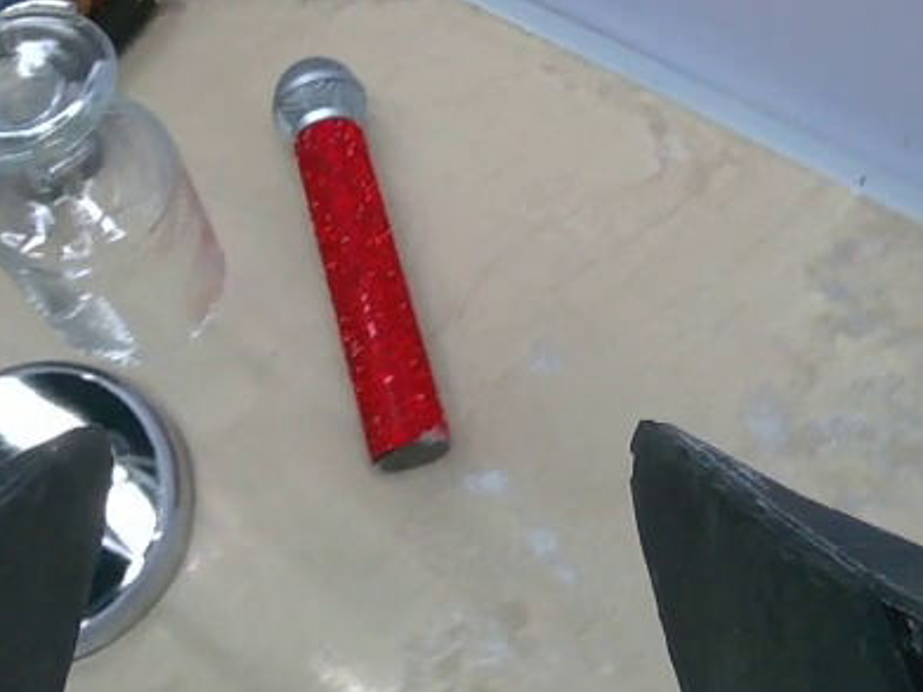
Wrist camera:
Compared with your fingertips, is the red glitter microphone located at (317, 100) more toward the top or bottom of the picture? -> top
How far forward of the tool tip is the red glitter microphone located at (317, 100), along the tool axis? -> 32.4 cm
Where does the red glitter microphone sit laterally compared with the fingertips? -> 2.9 cm to the left
